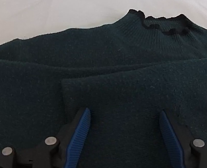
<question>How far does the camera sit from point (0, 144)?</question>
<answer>9.1 cm.</answer>
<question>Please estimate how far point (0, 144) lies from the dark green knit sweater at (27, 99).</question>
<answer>4.2 cm.</answer>
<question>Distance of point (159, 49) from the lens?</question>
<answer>16.1 cm.</answer>
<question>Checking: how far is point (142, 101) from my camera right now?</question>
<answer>11.7 cm.</answer>
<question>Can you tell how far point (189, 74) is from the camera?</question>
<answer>12.6 cm.</answer>
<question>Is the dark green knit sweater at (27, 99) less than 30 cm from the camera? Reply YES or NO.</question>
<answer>YES.</answer>
